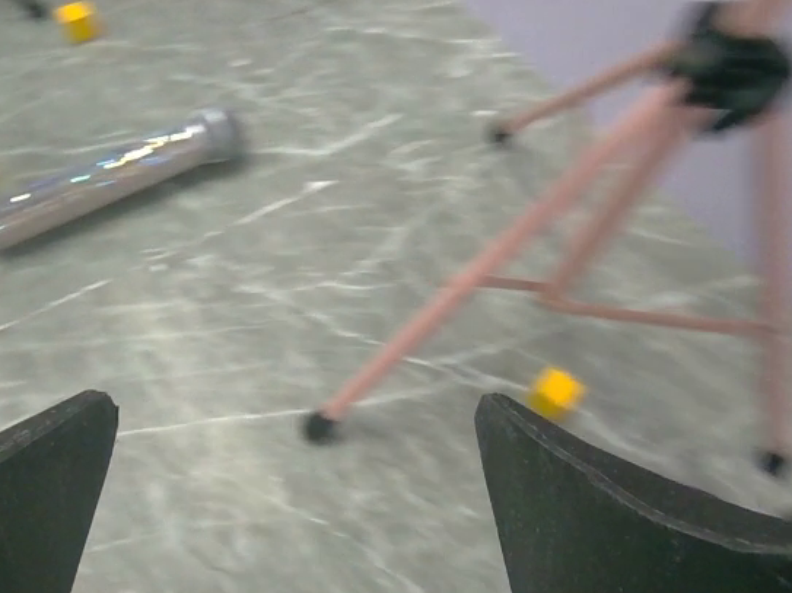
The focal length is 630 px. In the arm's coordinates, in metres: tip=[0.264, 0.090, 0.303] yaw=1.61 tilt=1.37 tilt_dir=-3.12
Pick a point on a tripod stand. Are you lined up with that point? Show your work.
Tripod stand: pixel (705, 88)
Spot straight below the gripper: (285, 579)
Gap right in the picture ≈ 0.184 m
Gap up in the picture ≈ 0.176 m
Picture right, in the arm's axes = (cos(yaw), sin(yaw)) = (cos(1.61), sin(1.61)) = (-0.039, 0.999)
Picture up, in the arm's axes = (-sin(yaw), cos(yaw)) = (-0.999, -0.039)
Move = gap right × picture right + gap up × picture up = 0.184 × (-0.039, 0.999) + 0.176 × (-0.999, -0.039) = (-0.183, 0.177) m
Goal = tip + move = (0.264, 0.090) + (-0.183, 0.177) = (0.081, 0.267) m
Length of the move = √((-0.183)² + 0.177²) = 0.255 m
Lined up (within 0.02 m)? 0.255 ≥ 0.02, so no
